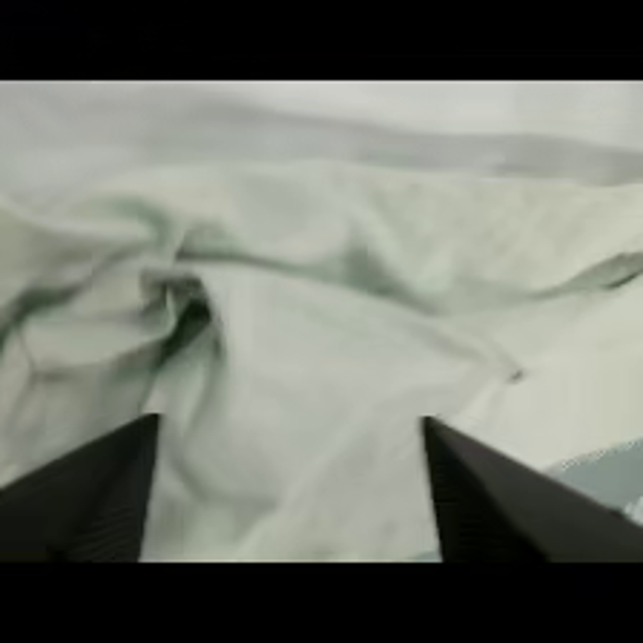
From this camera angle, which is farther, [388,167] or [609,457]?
[609,457]

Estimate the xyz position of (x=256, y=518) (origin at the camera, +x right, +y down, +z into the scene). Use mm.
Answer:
(-18, 77, 285)

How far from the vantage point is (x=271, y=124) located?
0.225m

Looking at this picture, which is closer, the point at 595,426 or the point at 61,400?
the point at 61,400

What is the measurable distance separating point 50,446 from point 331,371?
11.2cm

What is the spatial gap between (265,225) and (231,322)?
36mm

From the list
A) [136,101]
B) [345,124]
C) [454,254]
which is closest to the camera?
[136,101]

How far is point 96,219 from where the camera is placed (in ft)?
0.669

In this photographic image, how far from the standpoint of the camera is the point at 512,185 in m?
0.302

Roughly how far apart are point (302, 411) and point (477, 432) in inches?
4.62

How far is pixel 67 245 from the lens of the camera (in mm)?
201

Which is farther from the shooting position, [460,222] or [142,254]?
[460,222]

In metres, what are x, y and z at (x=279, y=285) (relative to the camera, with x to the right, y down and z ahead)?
(-0.007, -0.017, 0.252)

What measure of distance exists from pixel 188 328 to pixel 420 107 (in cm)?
11.9

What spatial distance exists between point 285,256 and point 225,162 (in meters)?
0.042

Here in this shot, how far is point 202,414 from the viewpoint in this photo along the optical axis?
0.253 metres

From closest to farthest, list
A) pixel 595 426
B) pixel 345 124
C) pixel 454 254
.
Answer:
pixel 345 124 → pixel 454 254 → pixel 595 426

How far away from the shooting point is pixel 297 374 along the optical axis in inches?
10.66

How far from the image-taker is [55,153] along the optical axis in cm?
19.1

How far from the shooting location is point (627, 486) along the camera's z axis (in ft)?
1.546

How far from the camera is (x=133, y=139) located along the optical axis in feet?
0.661

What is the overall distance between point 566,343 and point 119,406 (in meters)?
0.246

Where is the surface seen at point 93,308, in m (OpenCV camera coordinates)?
(-0.064, -0.007, 0.214)
